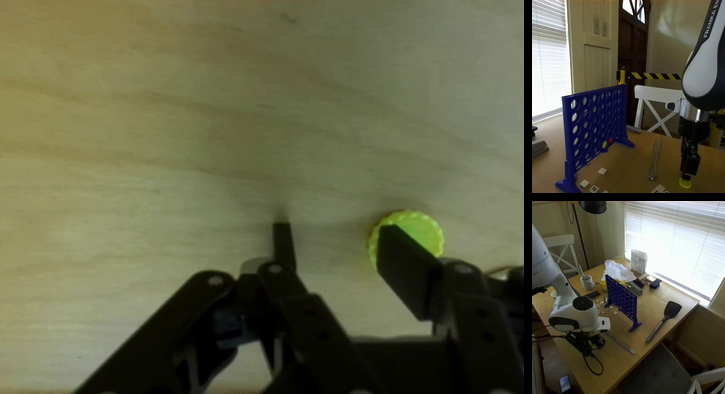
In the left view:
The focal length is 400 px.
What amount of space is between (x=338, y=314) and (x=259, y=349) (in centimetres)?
4.0

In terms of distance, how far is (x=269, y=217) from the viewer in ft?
0.528

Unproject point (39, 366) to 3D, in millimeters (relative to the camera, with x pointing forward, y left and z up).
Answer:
(179, 99, -75)

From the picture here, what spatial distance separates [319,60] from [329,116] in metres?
0.020

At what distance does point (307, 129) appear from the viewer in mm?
149

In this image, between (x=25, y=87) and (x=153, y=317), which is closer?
(x=153, y=317)

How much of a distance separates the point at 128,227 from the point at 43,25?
7.5cm

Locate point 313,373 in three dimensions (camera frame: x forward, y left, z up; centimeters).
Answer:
(7.5, -1.0, -3.3)

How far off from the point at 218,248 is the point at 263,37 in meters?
0.082

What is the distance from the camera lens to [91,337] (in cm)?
17.5

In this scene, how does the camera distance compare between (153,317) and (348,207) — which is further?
(348,207)

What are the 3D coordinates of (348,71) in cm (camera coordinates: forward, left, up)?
(14.3, -3.1, 4.5)

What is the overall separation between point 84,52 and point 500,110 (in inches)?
5.99

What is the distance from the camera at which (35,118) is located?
0.140 metres

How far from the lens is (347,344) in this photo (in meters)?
0.085

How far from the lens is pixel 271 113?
14.6 cm

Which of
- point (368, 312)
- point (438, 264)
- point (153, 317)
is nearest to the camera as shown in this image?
point (153, 317)

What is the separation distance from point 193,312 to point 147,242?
6.4 centimetres

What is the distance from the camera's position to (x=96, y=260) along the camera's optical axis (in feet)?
0.531

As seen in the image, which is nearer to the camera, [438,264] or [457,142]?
[438,264]

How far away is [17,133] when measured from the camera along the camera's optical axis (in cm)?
14.1

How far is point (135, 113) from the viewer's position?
14.2cm

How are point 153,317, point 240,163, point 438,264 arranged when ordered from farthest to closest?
1. point 240,163
2. point 438,264
3. point 153,317
